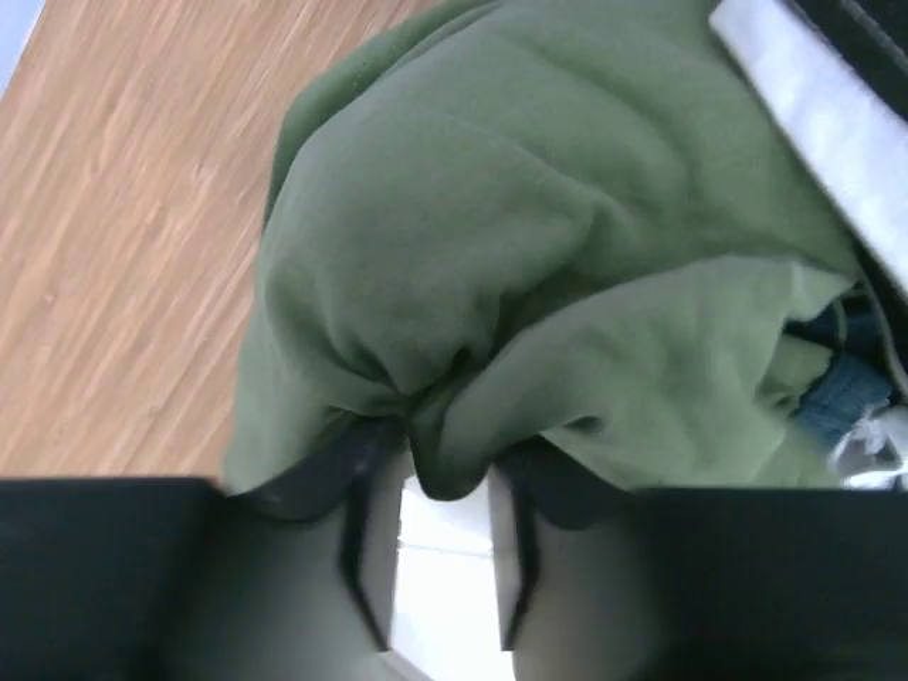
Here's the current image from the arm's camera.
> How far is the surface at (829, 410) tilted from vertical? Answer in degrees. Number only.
76
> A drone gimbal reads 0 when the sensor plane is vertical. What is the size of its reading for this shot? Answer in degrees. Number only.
77
